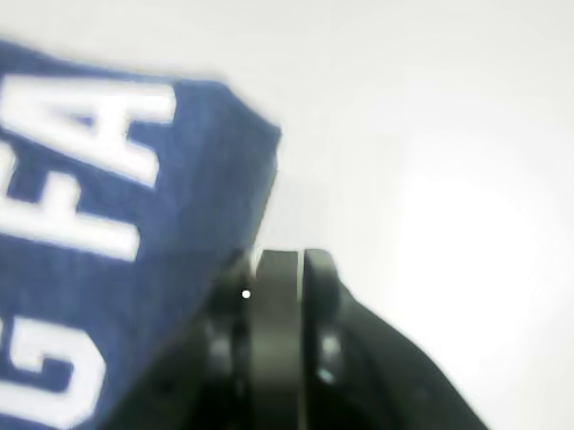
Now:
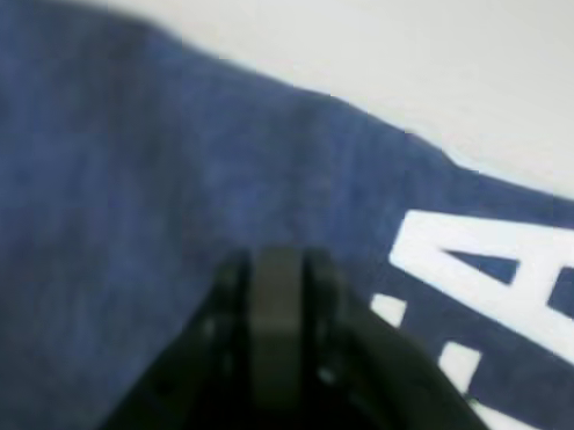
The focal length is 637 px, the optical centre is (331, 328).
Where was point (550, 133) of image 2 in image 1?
[182, 35]
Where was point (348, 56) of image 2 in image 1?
out of view
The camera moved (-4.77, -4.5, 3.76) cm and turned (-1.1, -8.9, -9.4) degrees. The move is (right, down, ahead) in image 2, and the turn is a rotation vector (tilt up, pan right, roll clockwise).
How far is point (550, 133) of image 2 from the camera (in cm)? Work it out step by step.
Same point in image 1: (182, 35)
Lens distortion: small
Corrected for the turn = (182, 35) rotated by (1.1, 8.9, 9.4) degrees = (332, 13)
Shift in x = 332 - 550 = -218 px
Pixels from centre = 332 - 331 = 1 px
Depth = (focal length * move right - pixels from centre * move ahead) / shift = (637 * (-4.77) - 1 * 3.76) / (-218) = (-3038.49 - 3.76) / (-218) = -3042.25 / (-218) = 14.0 cm
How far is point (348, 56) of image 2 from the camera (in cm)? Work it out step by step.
Same point in image 1: out of view, so can't triangulate
Depth by eye ~ 14.9 cm
